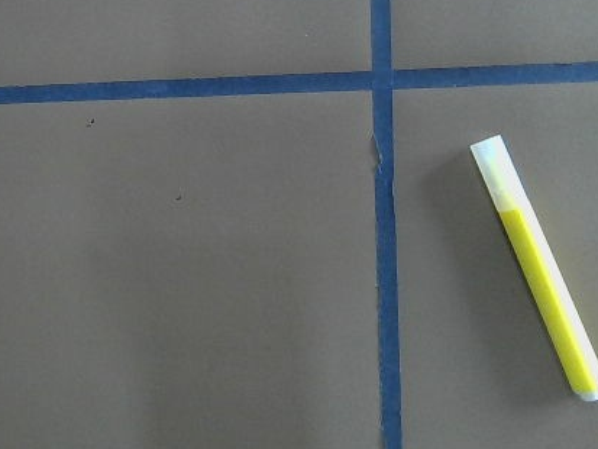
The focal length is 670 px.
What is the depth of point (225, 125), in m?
0.36
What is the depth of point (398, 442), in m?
0.34
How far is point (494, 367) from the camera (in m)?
0.33
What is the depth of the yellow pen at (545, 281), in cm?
31.5
